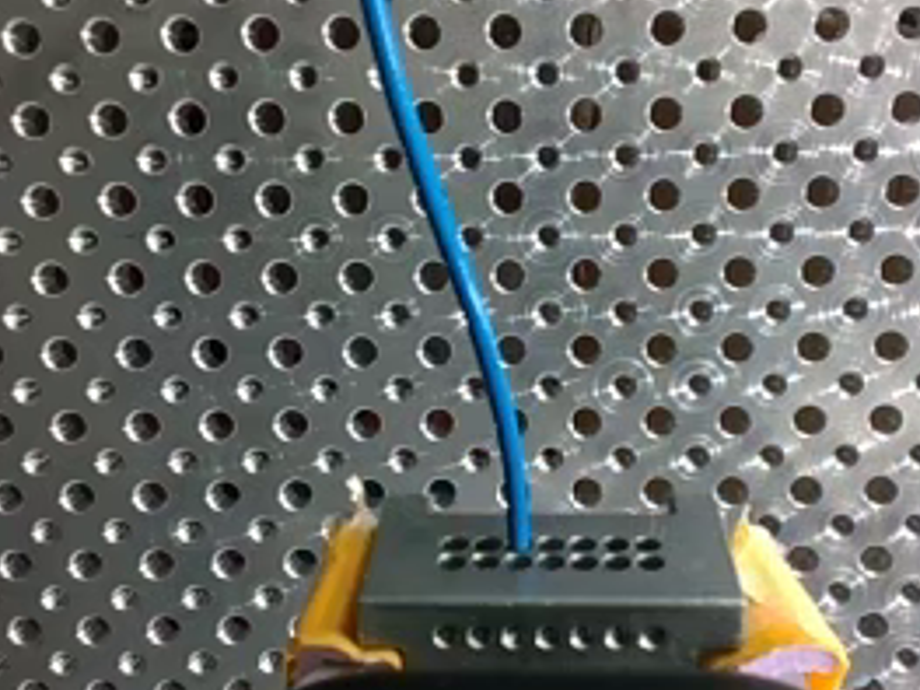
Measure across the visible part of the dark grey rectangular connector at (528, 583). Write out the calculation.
True size ≈ 4.0 cm
Opposite edges: (365, 583), (736, 583)
Apparent size = 736 - 365 = 371 px
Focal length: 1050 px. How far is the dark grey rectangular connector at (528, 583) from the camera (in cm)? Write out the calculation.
Depth = focal length × true size / apparent size = 1050 × 4.0 / 371 = 11.3 cm
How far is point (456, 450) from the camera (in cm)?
28.7
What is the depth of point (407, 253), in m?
0.274
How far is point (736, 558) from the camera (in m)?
0.125
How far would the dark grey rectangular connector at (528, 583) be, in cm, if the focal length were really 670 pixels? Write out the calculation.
Depth = focal length × true size / apparent size = 670 × 4.0 / 371 = 7.2 cm
